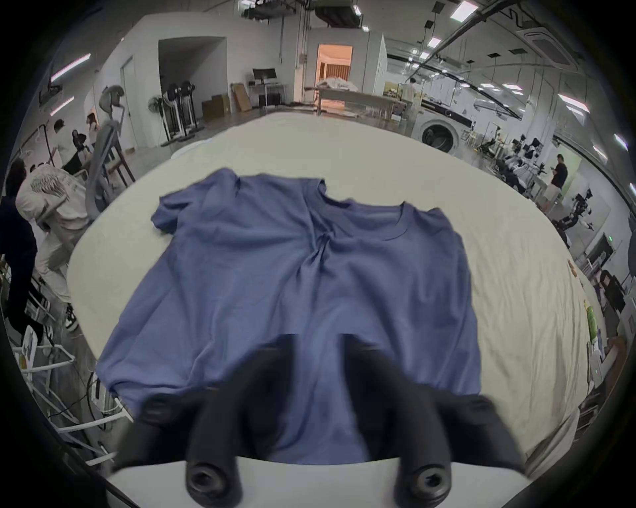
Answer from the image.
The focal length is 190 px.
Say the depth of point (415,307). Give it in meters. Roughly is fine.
0.19m.
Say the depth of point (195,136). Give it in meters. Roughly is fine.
2.41m.
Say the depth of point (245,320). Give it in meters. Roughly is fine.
0.16m.
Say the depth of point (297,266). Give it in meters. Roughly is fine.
0.21m.
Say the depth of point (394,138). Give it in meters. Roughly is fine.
0.67m.
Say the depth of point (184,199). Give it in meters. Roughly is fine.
0.23m.
